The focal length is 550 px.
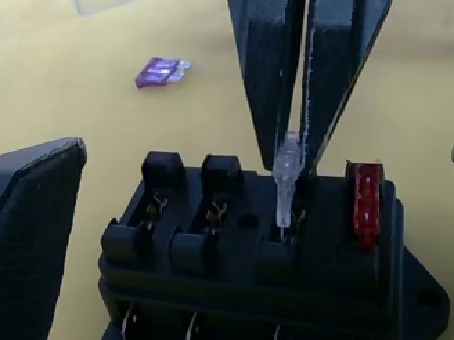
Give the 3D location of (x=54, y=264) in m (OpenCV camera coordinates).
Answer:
(-0.028, 0.015, 0.089)

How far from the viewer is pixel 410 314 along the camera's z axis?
0.126m

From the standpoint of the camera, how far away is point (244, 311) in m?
0.115

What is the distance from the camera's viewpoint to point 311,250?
0.114m

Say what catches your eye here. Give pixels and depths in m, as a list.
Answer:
- small black plastic fuse box (252, 299): 0.113 m
- tiny grey blade fuse (290, 184): 0.121 m

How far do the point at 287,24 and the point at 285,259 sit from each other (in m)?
0.047

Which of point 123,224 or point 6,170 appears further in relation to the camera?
point 123,224

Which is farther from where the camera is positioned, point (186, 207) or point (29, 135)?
point (29, 135)

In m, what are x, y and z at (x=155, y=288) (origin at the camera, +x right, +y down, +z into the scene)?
(-0.016, 0.025, 0.120)

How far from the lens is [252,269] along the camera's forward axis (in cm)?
11.3

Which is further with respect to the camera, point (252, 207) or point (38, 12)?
point (38, 12)

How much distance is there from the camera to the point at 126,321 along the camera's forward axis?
0.416 feet

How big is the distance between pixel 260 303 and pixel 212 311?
11 millimetres

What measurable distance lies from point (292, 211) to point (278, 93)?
26mm

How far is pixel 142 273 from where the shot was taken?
11.9 centimetres

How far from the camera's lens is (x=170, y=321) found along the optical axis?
0.409 ft

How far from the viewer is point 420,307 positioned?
12.7cm
